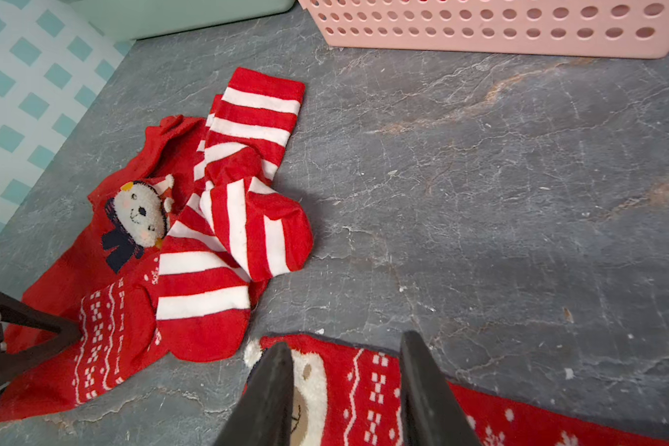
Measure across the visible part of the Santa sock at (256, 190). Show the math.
Physical size: about 23.5 cm
Opposite edges: (196, 361), (295, 82)
Size in pixels = sqrt((295 - 196)^2 + (361 - 82)^2) = 296 px
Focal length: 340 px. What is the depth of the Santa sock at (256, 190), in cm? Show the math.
Distance = focal length * physical size / size in pixels = 340 * 23.5 / 296 = 27.0 cm
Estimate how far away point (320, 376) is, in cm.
19.7
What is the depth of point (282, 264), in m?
0.240
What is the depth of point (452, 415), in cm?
7.1
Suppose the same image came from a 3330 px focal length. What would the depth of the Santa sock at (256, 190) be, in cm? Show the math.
Distance = focal length * physical size / size in pixels = 3330 * 23.5 / 296 = 264.4 cm
